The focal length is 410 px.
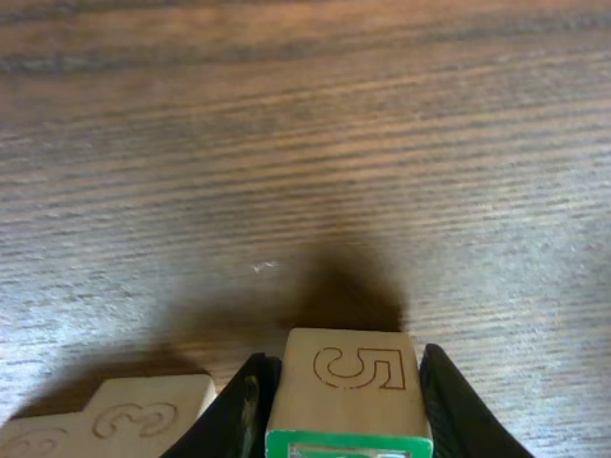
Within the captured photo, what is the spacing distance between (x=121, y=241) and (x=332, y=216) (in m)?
0.05

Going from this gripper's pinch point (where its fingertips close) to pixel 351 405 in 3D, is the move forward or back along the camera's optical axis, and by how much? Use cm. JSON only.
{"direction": "back", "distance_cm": 2.0}

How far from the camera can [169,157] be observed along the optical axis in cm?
9.0

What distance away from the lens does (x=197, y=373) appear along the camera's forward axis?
0.11 metres

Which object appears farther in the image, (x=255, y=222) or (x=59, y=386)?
(x=59, y=386)

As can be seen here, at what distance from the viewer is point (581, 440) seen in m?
0.11

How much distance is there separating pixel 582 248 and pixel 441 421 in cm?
5.5

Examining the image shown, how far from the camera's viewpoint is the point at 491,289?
0.318ft

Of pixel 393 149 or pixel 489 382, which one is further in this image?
pixel 489 382

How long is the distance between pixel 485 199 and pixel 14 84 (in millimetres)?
101

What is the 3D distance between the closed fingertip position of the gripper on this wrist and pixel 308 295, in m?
0.02

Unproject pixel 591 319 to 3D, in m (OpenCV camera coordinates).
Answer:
(0.072, 0.023, 0.098)

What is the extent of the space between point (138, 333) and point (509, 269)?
0.306ft

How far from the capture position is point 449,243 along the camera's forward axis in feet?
0.31

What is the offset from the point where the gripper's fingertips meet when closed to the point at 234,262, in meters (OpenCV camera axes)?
(-0.023, -0.026, 0.004)

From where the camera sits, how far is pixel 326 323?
0.339 feet

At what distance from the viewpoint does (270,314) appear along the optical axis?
10.3 centimetres

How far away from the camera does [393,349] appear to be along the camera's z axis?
0.09 m

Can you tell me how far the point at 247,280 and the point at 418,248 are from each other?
0.04 meters

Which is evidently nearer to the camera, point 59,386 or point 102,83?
point 102,83

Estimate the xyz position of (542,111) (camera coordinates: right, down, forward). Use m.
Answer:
(0.049, -0.024, 0.081)

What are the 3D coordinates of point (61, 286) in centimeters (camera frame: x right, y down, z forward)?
(-5.9, 1.4, 10.4)

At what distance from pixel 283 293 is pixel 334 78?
0.05 metres

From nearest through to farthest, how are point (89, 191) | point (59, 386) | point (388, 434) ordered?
point (388, 434) < point (89, 191) < point (59, 386)

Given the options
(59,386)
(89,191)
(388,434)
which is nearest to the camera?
(388,434)

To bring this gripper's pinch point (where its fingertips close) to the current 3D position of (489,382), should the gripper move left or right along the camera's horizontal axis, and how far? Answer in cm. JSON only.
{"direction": "right", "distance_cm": 4.3}

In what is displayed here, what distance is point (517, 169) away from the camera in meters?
0.09
